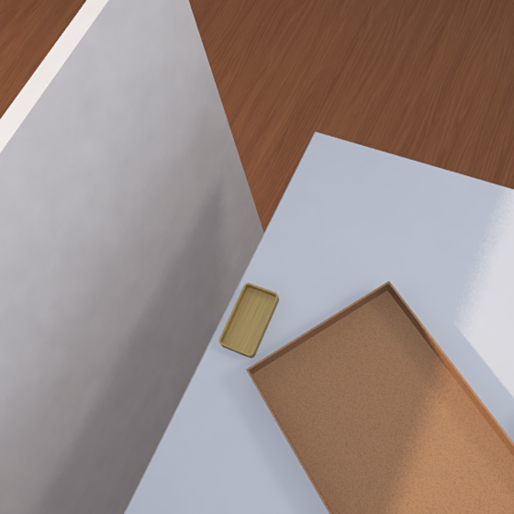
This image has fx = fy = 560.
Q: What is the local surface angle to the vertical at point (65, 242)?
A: 0 degrees
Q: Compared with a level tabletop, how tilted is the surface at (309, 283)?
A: 0 degrees
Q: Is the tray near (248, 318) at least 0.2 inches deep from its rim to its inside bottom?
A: yes
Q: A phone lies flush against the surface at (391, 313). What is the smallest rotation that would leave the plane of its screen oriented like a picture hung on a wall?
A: 90 degrees
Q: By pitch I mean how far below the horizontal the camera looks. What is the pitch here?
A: 65 degrees
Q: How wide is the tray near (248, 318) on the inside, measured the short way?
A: 1.4 inches
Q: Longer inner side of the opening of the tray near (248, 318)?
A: 2.8 inches
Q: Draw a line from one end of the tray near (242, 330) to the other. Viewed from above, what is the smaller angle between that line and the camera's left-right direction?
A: 66 degrees
